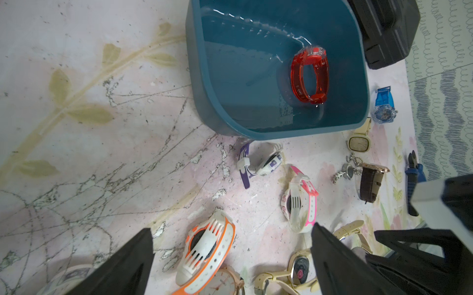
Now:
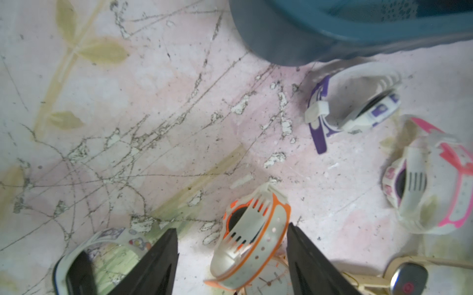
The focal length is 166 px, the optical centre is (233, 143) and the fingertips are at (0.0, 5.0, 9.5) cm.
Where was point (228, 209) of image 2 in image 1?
[190, 233]
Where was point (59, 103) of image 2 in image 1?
[35, 153]
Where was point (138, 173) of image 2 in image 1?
[108, 213]
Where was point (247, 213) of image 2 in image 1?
[205, 234]
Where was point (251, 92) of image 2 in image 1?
[204, 149]
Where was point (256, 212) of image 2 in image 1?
[211, 233]
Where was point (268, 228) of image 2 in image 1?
[221, 243]
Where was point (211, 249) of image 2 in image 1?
[171, 273]
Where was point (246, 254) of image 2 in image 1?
[204, 265]
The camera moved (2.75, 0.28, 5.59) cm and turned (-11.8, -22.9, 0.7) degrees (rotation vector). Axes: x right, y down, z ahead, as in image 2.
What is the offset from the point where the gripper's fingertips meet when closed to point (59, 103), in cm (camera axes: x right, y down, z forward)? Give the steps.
Same point in image 1: (35, 153)
Lens distortion: small
Corrected for the turn = (35, 153) rotated by (11.8, 22.9, -0.7) degrees = (147, 122)
Parallax in x = 147 - 59 = 88 px
Pixels from centre = 147 - 233 = -86 px
Depth = (focal length · move right - pixels from centre · move ahead) / parallax = (166 · 2.75 - (-86) · 5.59) / 88 = (456.5 - (-480.74)) / 88 = 937.24 / 88 = 10.7 cm
Right of the camera ≈ -11.2 cm
Down from the camera ≈ -2.4 cm
Offset = (right, down, depth) - fingertips = (-11.2, -2.4, 10.7) - (0.0, 5.0, 9.5) = (-11.2, -7.4, 1.2) cm
Between the fingers? no
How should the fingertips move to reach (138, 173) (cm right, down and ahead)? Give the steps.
Same point in image 1: (108, 213)
Lens distortion: small
Corrected for the turn = (108, 213) rotated by (11.8, 22.9, -0.7) degrees = (196, 168)
Parallax in x = 196 - 138 = 58 px
Pixels from centre = 196 - 233 = -37 px
Depth = (focal length · move right - pixels from centre · move ahead) / parallax = (166 · 2.75 - (-37) · 5.59) / 58 = (456.5 - (-206.83)) / 58 = 663.33 / 58 = 11.4 cm
Right of the camera ≈ -6.5 cm
Down from the camera ≈ 1.9 cm
Offset = (right, down, depth) - fingertips = (-6.5, 1.9, 11.4) - (0.0, 5.0, 9.5) = (-6.5, -3.1, 1.9) cm
Between the fingers? no
